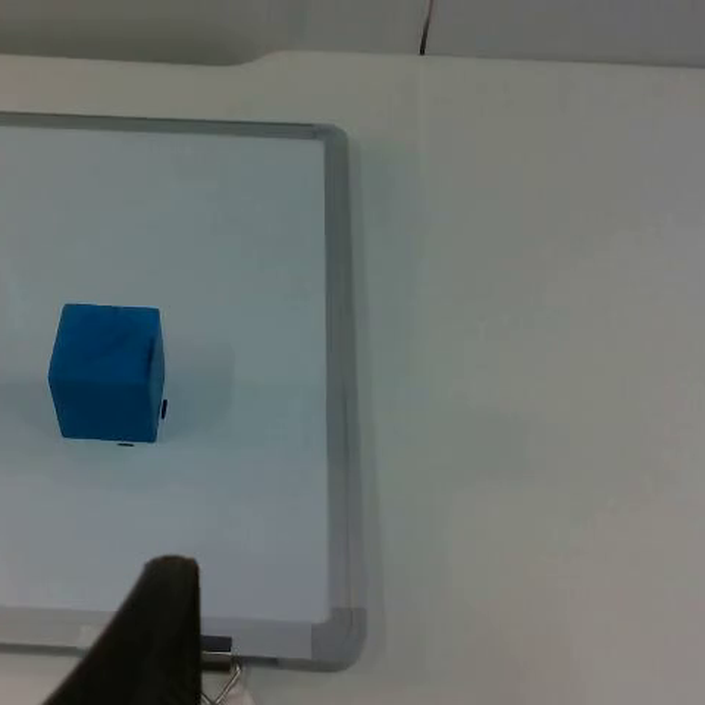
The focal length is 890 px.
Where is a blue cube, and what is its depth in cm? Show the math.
Location: (106, 372)
Opposite edges: (107, 306), (107, 441)
Apparent span = 441 - 306 = 135 px
Real span ≈ 6.9 cm
Distance from the camera = focal length · real span / apparent span = 890 · 6.9 / 135 = 45.5 cm
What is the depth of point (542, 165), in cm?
61.9
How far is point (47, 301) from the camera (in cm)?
52.7
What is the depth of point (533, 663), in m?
0.391
